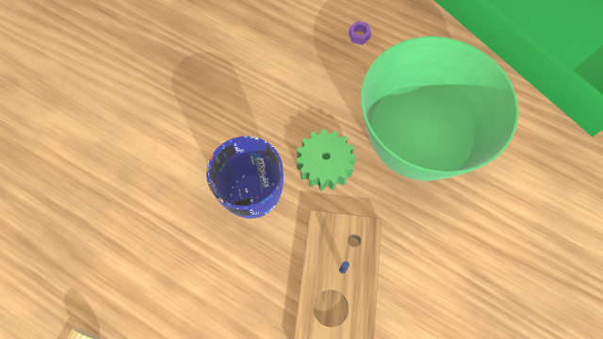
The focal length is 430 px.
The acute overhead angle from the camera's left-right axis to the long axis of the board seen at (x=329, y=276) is 83°.
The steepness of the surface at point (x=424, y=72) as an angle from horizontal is 75°.
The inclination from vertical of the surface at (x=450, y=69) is 15°.
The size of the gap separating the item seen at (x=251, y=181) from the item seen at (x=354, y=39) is 13 centimeters.
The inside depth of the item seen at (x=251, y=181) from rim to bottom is 5 centimeters.
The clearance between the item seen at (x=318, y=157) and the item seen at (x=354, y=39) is 9 centimeters.
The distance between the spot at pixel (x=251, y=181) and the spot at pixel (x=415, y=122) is 13 centimeters.
